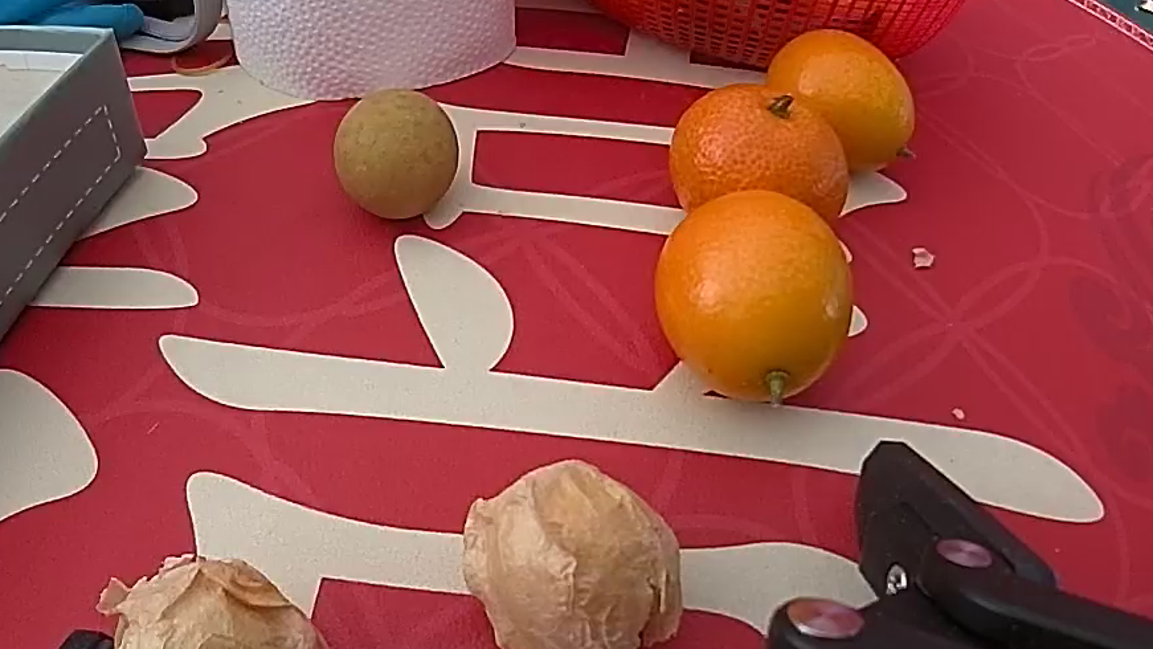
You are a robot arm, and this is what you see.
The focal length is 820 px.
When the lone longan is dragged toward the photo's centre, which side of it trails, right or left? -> left
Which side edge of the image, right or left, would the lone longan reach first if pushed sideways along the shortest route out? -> left
